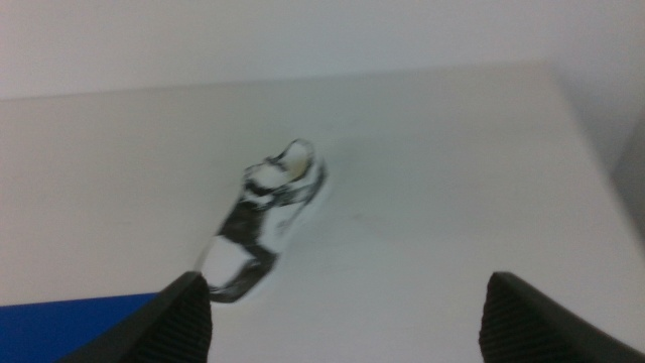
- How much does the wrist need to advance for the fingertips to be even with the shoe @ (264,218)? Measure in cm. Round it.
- 24 cm
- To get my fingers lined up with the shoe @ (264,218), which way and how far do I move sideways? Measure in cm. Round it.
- Left 5 cm
